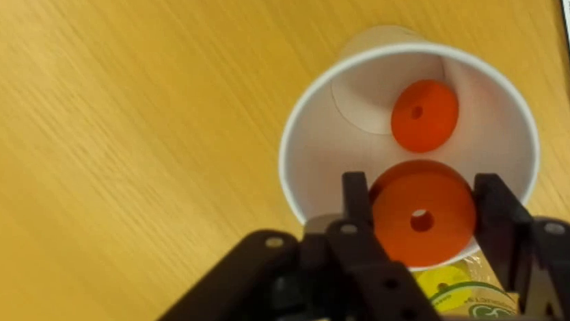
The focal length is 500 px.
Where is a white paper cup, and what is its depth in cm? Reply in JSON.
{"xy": [337, 139], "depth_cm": 25.1}
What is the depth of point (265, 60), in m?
0.272
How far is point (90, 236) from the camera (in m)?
0.320
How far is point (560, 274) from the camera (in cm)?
10.0
